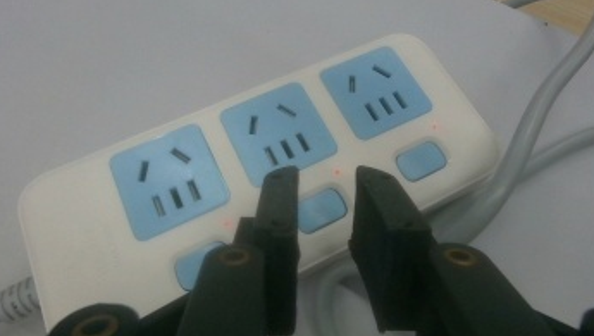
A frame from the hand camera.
Query: the depth at point (88, 235)?
Result: around 121 mm
Query: Please tell me the depth of point (19, 216) as seen from the camera.
Result: around 123 mm
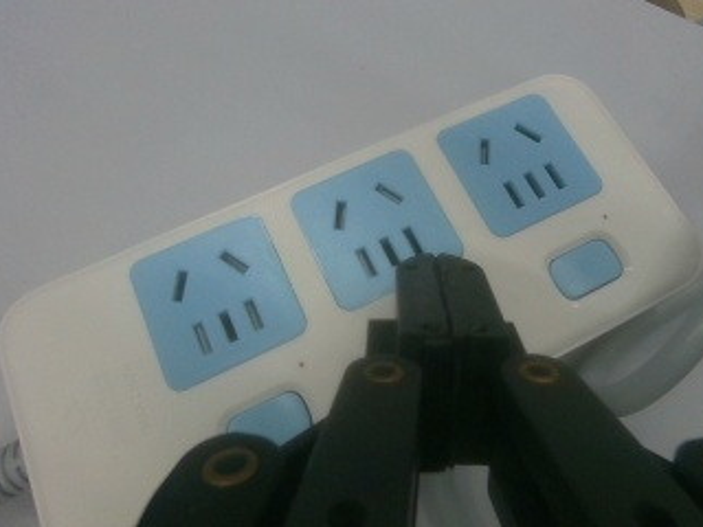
Query: the depth at point (381, 253)?
Result: around 117 mm
Query: Please tell me the depth of point (359, 286) as seen from the camera.
Result: around 115 mm
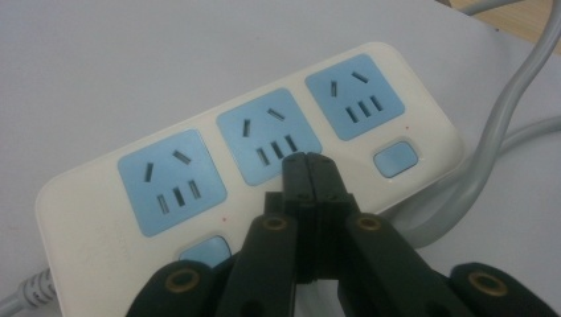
Query: the depth at point (121, 20)?
Result: around 170 mm
Query: Please tell me the depth of point (431, 61) as seen from the camera.
Result: around 169 mm
